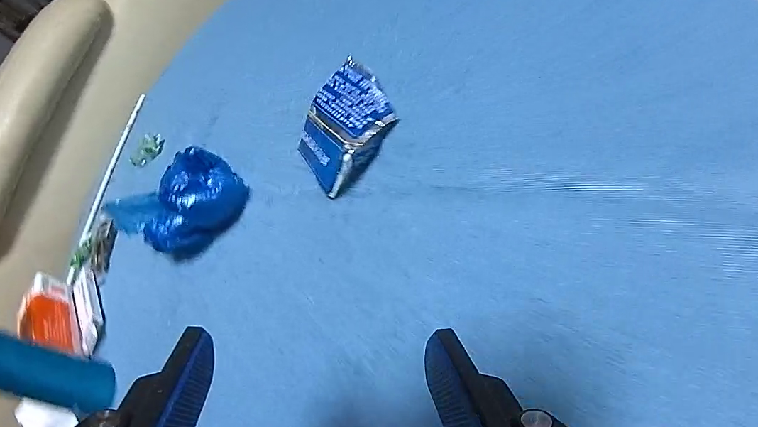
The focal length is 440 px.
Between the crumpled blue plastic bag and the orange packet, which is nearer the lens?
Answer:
the crumpled blue plastic bag
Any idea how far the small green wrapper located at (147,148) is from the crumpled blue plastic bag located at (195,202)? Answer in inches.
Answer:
10.2 inches
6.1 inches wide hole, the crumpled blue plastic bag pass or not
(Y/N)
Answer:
Y
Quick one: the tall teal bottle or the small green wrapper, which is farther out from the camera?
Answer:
the small green wrapper
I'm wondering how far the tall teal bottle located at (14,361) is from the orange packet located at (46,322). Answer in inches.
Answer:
5.3 inches
